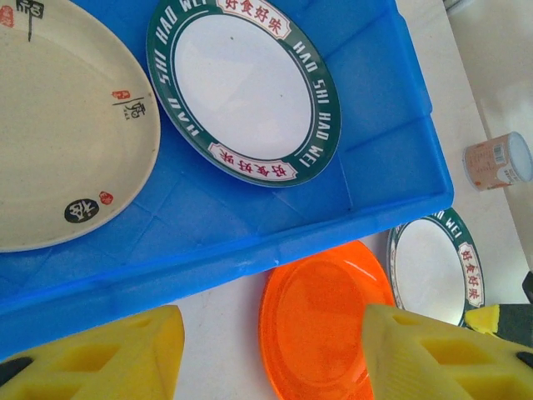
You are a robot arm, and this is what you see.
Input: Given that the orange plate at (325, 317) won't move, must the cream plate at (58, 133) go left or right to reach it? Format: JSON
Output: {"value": "right"}
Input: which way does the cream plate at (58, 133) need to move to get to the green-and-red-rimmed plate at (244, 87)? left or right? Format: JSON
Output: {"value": "right"}
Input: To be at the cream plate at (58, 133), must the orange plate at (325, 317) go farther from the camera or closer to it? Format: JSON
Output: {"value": "closer"}
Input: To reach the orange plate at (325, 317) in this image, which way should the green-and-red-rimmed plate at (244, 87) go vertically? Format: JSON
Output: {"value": "down"}
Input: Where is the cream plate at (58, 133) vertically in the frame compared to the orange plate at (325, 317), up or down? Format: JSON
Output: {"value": "up"}
